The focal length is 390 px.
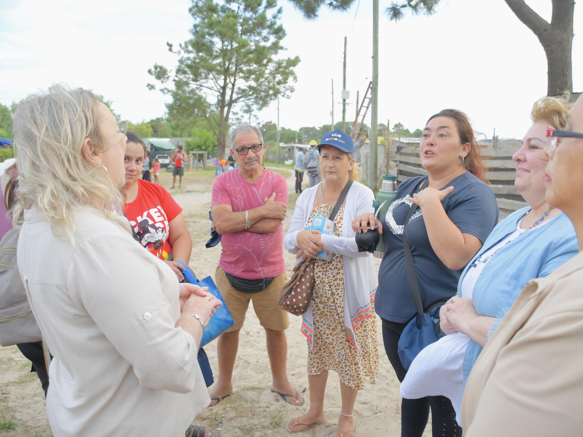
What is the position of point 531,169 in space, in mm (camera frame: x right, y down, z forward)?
(1004, -206, 1595)

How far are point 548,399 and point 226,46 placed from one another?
1084 inches

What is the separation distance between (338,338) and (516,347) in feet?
6.83

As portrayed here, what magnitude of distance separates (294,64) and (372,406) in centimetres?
2712

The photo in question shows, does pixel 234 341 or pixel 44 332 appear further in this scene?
pixel 234 341

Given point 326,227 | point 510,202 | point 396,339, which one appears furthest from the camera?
point 510,202

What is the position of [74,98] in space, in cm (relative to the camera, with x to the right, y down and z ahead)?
(-74, -41, 136)

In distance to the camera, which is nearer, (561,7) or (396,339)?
(396,339)

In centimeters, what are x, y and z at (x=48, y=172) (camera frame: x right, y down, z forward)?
(-79, -15, 129)

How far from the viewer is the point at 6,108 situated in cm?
7015

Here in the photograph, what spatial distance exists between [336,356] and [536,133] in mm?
1907

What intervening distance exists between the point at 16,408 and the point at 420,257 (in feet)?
10.9

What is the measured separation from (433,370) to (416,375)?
2.8 inches

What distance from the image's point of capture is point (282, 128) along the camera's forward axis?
6659 centimetres

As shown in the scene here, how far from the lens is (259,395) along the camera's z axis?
329 cm

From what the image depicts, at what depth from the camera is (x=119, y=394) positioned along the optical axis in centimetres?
137

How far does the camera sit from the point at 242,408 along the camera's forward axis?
10.3ft

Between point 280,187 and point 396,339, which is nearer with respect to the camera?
point 396,339

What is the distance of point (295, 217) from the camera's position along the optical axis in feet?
9.97

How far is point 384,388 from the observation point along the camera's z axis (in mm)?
3297

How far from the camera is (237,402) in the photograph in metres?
3.19

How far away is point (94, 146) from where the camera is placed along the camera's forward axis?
1367 mm

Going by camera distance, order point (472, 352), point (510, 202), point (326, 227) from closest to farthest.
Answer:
1. point (472, 352)
2. point (326, 227)
3. point (510, 202)
